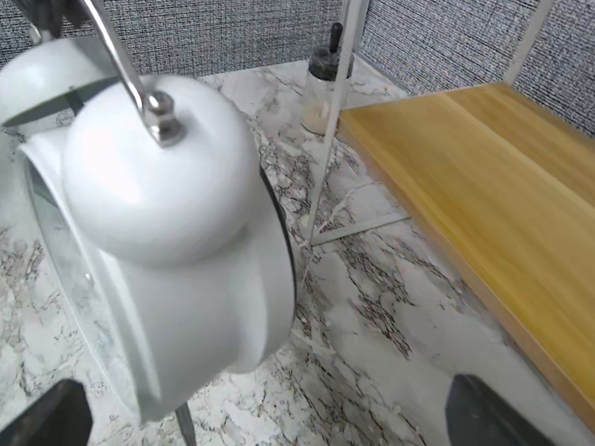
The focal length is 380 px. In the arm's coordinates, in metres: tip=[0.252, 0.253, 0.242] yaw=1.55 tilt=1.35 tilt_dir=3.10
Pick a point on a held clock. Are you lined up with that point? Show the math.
Held clock: pixel (180, 239)
Where the gripper would land if lowered vertically: below the picture
Error right in the picture ≈ -0.024 m
Error up in the picture ≈ 0.018 m
Picture right, in the arm's axes = (cos(yaw), sin(yaw)) = (cos(1.55), sin(1.55)) = (0.021, 1.000)
Picture up, in the arm's axes = (-sin(yaw), cos(yaw)) = (-1.000, 0.021)
Move = error right * picture right + error up * picture up = -0.024 * (0.021, 1.000) + 0.018 * (-1.000, 0.021) = (-0.019, -0.024) m
Goal = tip + move = (0.252, 0.253) + (-0.019, -0.024) = (0.233, 0.229) m
Distance to move = sqrt((-0.019)^2 + (-0.024)^2) = 0.031 m
Lined up (within 0.02 m)? 0.031 >= 0.02, so no
